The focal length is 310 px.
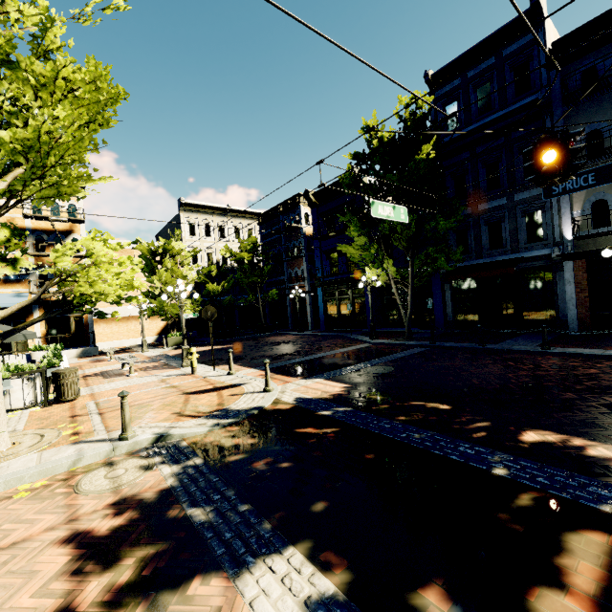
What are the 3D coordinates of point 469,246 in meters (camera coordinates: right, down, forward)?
(8.65, -3.17, 16.23)

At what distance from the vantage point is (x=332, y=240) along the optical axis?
78.8 ft

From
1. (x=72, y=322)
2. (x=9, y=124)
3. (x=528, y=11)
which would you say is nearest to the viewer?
(x=9, y=124)

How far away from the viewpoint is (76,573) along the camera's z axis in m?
2.86

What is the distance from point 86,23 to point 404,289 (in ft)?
47.1

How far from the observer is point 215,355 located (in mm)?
16609

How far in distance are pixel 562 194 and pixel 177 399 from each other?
1135 cm

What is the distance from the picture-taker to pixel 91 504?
392cm

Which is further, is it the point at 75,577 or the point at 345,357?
the point at 345,357

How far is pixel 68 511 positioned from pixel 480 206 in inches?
723

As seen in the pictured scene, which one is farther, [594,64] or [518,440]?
[594,64]

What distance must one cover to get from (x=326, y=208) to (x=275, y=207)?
715cm

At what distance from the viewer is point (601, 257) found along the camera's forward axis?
12.2 meters

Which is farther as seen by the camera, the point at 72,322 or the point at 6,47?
the point at 72,322

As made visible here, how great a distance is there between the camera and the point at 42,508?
3.93m

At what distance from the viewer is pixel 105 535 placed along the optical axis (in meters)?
3.33

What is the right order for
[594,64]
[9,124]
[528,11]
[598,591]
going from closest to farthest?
[598,591] → [9,124] → [594,64] → [528,11]

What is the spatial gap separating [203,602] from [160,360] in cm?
1465

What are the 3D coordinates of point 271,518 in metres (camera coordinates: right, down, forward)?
(-0.38, 2.33, 3.36)

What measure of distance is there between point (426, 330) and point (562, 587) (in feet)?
54.5

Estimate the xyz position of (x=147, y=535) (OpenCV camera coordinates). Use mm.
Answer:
(-1691, 2457, 3270)

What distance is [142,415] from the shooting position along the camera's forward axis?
22.8ft

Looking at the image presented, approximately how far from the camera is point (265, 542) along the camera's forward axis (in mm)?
3023
